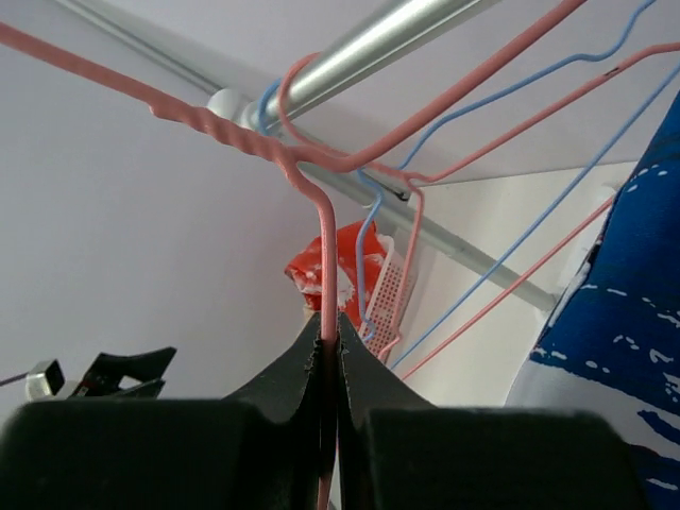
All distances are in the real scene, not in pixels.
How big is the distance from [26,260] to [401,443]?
97.1 cm

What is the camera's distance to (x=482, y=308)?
692 mm

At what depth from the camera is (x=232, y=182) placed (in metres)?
0.944

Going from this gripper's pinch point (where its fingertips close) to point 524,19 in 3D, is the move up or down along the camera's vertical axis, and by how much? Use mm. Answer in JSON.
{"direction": "up", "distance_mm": 261}

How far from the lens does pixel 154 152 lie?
34.24 inches

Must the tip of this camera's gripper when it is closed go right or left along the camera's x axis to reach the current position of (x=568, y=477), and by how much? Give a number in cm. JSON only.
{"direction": "right", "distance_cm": 2.1}

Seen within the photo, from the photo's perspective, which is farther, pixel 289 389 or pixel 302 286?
pixel 302 286

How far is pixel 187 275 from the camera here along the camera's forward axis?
3.017 ft

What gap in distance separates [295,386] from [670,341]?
155 mm

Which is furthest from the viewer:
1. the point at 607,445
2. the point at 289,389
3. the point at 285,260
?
the point at 285,260

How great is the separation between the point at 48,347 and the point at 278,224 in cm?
53.6

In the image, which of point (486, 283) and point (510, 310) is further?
point (486, 283)

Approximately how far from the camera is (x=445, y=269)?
80.9 cm

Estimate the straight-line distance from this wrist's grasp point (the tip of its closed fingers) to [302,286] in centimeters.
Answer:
58.9

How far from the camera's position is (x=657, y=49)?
388mm

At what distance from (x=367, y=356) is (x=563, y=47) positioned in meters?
0.467

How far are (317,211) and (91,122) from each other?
0.512 m

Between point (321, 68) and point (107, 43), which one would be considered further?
point (107, 43)

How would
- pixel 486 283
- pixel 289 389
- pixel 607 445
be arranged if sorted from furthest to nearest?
pixel 486 283
pixel 289 389
pixel 607 445

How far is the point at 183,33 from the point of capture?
0.726m

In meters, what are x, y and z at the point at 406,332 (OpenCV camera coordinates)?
(0.133, 0.147, 0.834)

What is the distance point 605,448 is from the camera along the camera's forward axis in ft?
0.104

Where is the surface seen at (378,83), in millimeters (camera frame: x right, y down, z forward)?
(60, -270, 640)

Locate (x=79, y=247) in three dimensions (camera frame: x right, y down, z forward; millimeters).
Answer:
(-521, -23, 825)

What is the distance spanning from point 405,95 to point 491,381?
456 mm

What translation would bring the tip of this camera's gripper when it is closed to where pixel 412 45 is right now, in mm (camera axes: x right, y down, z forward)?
(30, -98, 2)

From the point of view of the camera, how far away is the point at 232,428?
0.106ft
